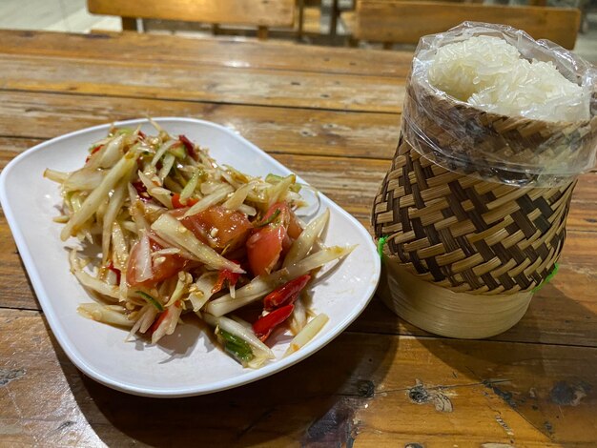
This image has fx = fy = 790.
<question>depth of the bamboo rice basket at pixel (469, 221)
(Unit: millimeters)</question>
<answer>378 millimeters.</answer>
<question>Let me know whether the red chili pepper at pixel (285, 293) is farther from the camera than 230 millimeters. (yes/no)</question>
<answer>Yes.</answer>
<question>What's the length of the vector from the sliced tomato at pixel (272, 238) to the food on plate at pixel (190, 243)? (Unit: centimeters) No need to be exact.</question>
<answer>4 centimeters.</answer>
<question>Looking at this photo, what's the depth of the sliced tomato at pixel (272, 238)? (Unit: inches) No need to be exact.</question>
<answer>17 inches.</answer>
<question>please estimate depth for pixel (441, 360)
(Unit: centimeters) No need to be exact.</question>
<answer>41 centimeters.</answer>
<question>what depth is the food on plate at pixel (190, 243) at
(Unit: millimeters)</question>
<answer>413 millimeters.</answer>
